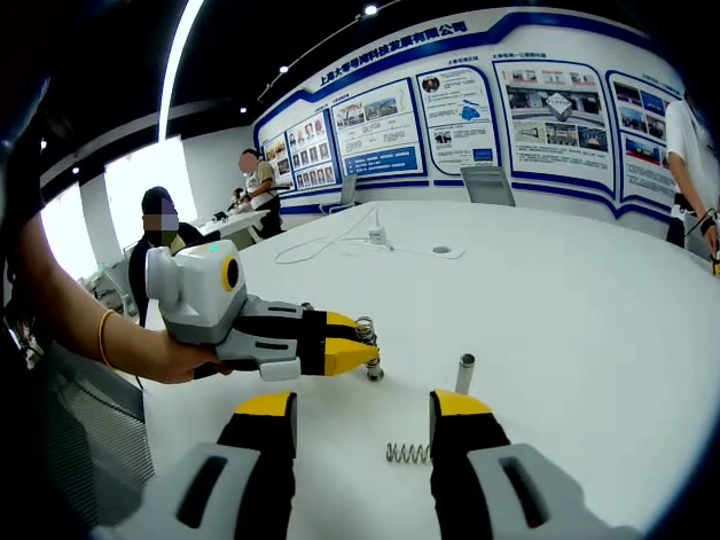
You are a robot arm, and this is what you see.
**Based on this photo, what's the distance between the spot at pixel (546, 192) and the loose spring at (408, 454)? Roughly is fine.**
2.1 meters

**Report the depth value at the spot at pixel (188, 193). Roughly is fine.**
3.4 meters

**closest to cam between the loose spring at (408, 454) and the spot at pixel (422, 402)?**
The loose spring at (408, 454)

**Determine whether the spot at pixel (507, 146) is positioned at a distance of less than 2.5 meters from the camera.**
Yes

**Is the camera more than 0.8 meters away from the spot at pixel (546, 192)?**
Yes

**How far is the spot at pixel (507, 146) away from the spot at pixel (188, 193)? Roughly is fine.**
4.7 meters

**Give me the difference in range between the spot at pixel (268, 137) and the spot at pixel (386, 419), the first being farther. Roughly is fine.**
3.6 meters

